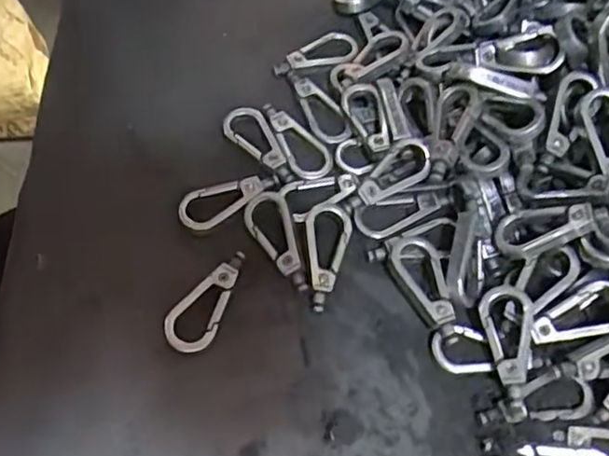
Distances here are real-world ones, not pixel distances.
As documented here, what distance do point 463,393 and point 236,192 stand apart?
0.329 ft

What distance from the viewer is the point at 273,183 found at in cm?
22.3

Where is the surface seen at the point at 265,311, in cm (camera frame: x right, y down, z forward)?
(-1.3, 2.7, 20.3)

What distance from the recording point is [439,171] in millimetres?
217

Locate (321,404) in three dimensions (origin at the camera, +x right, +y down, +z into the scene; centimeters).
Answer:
(0.5, 5.4, 19.2)

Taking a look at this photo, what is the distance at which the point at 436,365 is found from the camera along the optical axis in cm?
19.9

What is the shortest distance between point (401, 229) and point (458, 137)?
3.7cm

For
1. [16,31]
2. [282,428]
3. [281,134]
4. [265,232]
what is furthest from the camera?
[16,31]

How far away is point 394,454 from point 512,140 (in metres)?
0.111

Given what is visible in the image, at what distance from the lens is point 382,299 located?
21.0 cm

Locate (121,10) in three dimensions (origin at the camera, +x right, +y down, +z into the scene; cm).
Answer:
(-9.8, -11.7, 33.9)

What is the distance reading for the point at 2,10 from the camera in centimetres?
92.7

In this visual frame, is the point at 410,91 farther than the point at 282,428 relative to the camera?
Yes

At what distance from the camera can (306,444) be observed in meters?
0.186

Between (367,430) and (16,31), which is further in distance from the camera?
(16,31)

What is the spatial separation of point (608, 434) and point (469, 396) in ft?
0.136

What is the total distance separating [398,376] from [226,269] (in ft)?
0.213

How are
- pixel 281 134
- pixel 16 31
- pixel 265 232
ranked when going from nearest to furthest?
1. pixel 265 232
2. pixel 281 134
3. pixel 16 31

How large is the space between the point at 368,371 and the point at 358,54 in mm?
127

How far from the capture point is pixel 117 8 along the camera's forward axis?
1.112 feet

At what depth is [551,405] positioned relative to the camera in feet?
0.628

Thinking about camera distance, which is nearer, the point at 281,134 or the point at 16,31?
the point at 281,134

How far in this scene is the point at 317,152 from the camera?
0.231 meters
